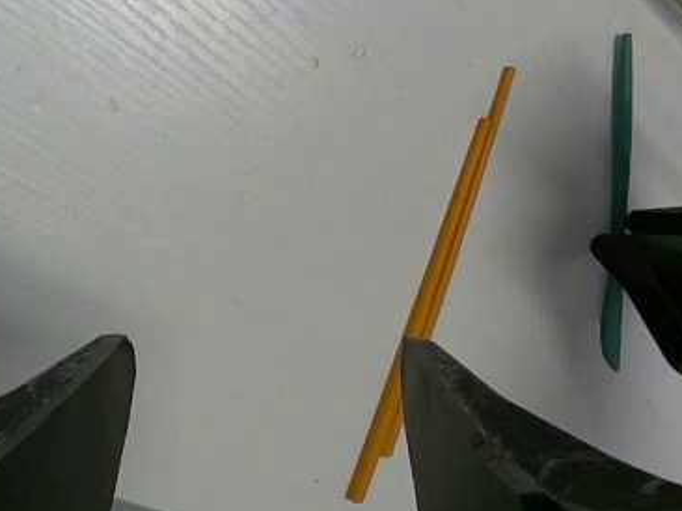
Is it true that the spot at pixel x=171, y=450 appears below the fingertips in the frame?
Yes.

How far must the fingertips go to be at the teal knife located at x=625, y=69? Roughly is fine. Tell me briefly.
My estimate: 286mm.

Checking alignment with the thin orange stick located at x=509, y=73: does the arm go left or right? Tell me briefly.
Right, judging by the image.

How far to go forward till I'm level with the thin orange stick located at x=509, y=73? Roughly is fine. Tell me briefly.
190mm from the fingertips.

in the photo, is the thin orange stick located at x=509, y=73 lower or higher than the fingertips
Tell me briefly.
The thin orange stick located at x=509, y=73 is higher in the photo.

